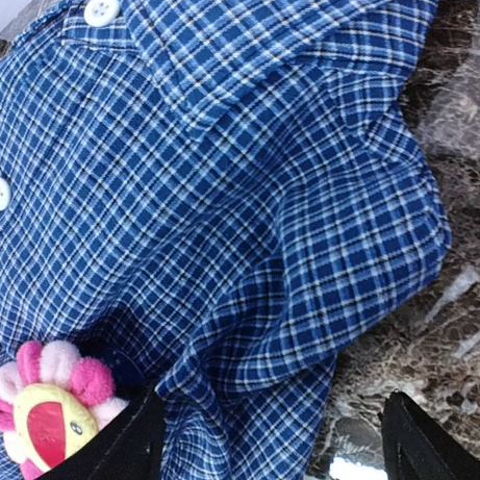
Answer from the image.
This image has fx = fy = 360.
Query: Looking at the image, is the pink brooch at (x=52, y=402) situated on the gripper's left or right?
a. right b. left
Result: b
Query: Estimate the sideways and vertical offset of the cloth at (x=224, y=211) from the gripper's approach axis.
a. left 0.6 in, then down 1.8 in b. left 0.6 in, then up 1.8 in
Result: b
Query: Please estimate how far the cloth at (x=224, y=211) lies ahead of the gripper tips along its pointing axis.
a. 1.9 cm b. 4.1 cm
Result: b
